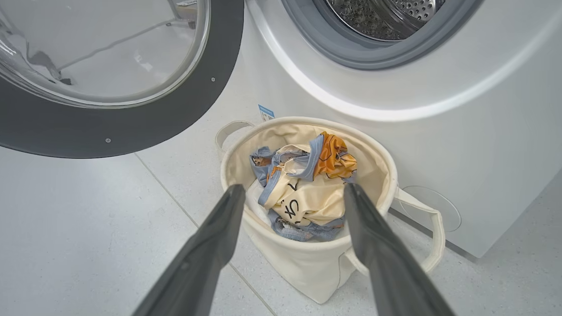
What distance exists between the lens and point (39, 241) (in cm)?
72.5

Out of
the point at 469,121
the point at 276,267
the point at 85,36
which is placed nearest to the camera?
the point at 469,121

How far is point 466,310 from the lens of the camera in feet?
1.290

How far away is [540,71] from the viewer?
0.211 meters

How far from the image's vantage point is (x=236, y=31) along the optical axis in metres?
0.453

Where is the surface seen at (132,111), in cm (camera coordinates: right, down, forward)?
(-24.4, -7.7, 41.8)

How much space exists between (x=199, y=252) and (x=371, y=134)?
0.410m

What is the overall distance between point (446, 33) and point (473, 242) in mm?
342

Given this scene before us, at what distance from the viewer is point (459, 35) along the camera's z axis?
0.858ft

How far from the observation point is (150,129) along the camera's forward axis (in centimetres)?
45.2

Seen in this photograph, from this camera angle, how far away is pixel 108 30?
361 mm

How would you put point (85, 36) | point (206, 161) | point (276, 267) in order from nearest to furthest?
1. point (85, 36)
2. point (276, 267)
3. point (206, 161)

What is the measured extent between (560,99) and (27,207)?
1280 millimetres

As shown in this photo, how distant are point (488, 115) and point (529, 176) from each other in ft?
0.294

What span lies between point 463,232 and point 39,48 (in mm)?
679

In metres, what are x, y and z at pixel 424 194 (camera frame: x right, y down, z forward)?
(0.248, 0.063, 0.420)

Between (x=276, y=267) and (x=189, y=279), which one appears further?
(x=276, y=267)

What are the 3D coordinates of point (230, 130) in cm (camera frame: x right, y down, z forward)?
(-12.2, -6.6, 60.7)

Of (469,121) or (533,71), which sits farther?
(469,121)

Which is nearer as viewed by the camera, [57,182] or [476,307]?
[476,307]

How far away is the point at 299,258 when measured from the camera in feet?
1.073

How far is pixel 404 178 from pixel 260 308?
35.7 cm

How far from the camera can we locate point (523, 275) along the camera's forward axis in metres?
0.405
